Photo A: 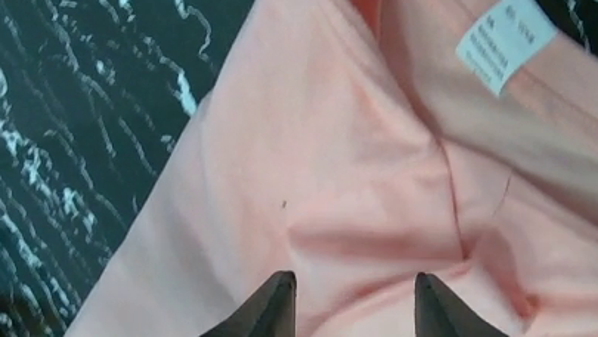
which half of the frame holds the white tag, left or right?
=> right
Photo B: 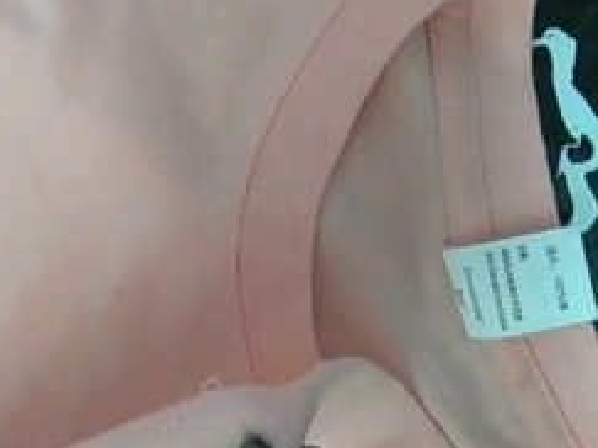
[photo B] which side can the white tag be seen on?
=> right
